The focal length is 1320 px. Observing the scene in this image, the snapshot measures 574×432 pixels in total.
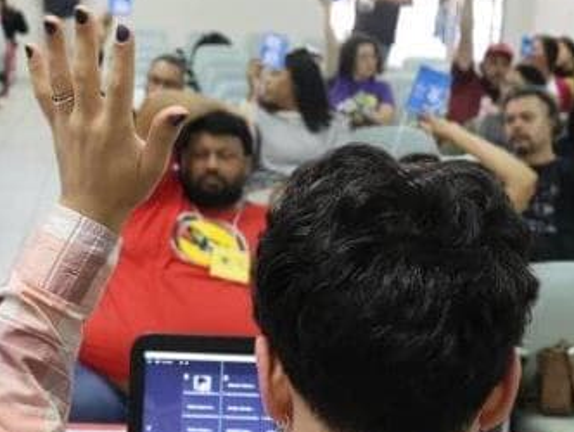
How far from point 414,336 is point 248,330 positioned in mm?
1984

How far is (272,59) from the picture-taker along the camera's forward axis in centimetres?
687

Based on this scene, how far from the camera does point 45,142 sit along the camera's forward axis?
10.7 m

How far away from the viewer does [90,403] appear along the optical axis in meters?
2.74

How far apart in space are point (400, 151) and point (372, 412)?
4.34 m

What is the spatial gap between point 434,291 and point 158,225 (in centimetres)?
209

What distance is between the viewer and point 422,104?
433 centimetres

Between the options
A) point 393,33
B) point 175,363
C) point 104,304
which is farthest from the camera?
point 393,33

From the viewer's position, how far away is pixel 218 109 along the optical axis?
3.14 meters

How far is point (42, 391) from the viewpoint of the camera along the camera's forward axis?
1062mm

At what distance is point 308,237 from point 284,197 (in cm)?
6

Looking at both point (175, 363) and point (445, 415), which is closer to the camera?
point (445, 415)

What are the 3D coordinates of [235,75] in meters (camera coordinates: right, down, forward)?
(-0.38, -1.05, 9.82)

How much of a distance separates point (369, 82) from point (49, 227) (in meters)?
6.16

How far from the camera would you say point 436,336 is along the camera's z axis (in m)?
0.92

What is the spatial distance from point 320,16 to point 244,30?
0.97m

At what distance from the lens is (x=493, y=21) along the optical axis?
16641 mm

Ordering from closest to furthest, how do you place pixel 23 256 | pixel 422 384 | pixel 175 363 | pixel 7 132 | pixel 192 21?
pixel 422 384, pixel 23 256, pixel 175 363, pixel 7 132, pixel 192 21

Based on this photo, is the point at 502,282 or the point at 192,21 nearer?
the point at 502,282

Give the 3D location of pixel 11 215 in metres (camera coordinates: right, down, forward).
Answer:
(-1.63, 0.00, 7.70)

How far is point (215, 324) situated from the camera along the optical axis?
9.50 feet

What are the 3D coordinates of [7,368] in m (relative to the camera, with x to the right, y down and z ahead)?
(-0.23, 0.12, 1.05)
